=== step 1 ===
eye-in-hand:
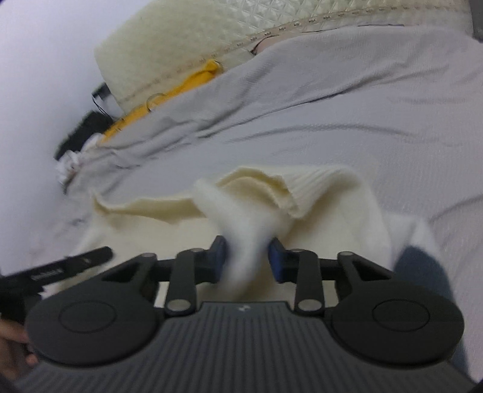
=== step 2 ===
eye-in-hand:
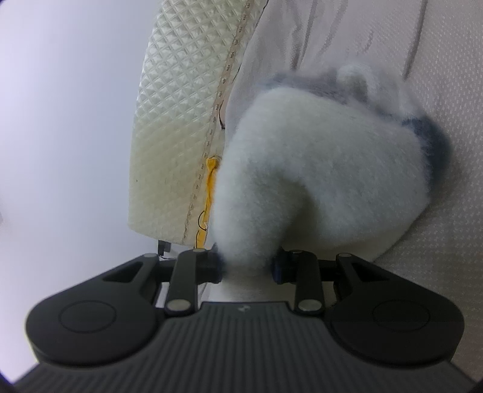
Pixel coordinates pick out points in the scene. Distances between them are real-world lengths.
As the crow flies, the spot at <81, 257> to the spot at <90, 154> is 880 millimeters.
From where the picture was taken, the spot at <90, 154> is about 981 millimeters away.
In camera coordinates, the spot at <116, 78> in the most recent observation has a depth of 817 millimeters.
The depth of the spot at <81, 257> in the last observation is 1287 millimeters.
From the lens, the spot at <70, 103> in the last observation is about 839 millimeters away.
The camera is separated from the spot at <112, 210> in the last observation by 1149 millimeters.
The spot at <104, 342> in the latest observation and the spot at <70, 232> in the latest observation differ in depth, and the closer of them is the spot at <104, 342> in the latest observation.
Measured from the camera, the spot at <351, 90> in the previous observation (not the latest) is 381 millimeters away.
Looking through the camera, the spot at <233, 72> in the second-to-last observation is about 520 millimeters away.
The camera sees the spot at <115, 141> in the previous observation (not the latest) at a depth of 597 millimeters.
